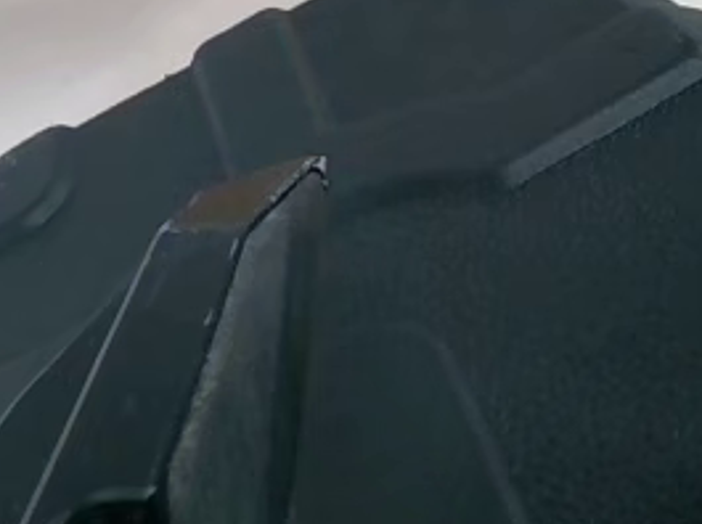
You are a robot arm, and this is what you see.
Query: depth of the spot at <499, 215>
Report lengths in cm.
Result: 12.4 cm from the camera.
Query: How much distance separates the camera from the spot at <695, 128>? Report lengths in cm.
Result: It's roughly 12.1 cm from the lens.
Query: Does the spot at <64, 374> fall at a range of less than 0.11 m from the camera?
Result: Yes.
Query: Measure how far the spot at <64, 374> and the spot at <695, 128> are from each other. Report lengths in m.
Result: I get 0.081 m.
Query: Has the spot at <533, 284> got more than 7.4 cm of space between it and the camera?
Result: Yes.
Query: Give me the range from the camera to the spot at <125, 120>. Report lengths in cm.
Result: That's 18.7 cm.
